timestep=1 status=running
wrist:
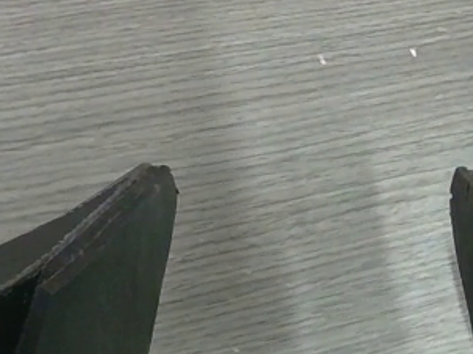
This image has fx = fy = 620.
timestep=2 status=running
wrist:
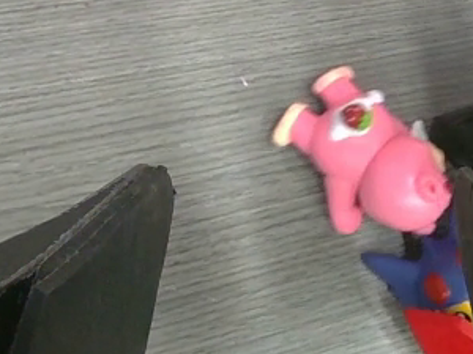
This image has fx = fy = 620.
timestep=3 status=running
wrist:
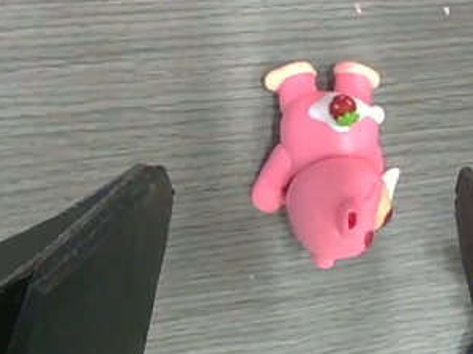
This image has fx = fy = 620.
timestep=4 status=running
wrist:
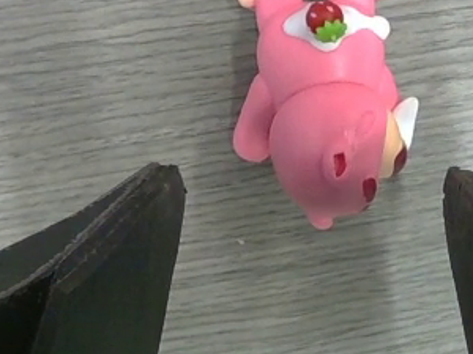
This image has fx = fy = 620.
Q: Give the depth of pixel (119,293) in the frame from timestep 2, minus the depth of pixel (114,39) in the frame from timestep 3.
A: -3.5 inches
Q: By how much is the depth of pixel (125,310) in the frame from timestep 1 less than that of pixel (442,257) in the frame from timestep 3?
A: 4.0 inches
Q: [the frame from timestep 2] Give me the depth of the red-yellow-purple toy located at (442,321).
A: 8.2 inches
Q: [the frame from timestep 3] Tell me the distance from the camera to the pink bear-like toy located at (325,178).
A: 7.4 inches
